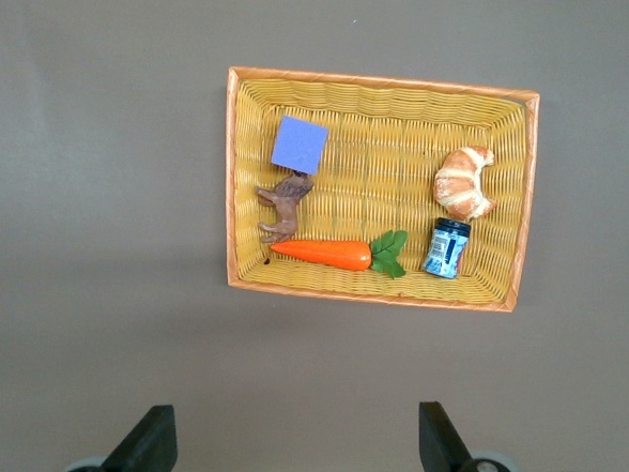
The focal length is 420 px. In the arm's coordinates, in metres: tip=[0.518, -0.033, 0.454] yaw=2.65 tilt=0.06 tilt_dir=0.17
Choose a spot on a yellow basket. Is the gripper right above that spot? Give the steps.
Yellow basket: at (249, 183)
Spot straight below the gripper: (330, 254)
Gap right in the image ≈ -0.110 m
Gap up in the image ≈ 0.100 m
Image right, in the arm's axes = (cos(yaw), sin(yaw)) = (cos(2.65), sin(2.65)) = (-0.882, 0.472)
Image up, in the arm's axes = (-sin(yaw), cos(yaw)) = (-0.472, -0.882)
Move = gap right × image right + gap up × image up = -0.110 × (-0.882, 0.472) + 0.100 × (-0.472, -0.882) = (0.050, -0.140) m
Goal = tip + move = (0.518, -0.033) + (0.050, -0.140) = (0.568, -0.173) m
Distance to move = √(0.050² + (-0.140)²) = 0.149 m
Lined up (within 0.02 m)? 0.149 ≥ 0.02, so no
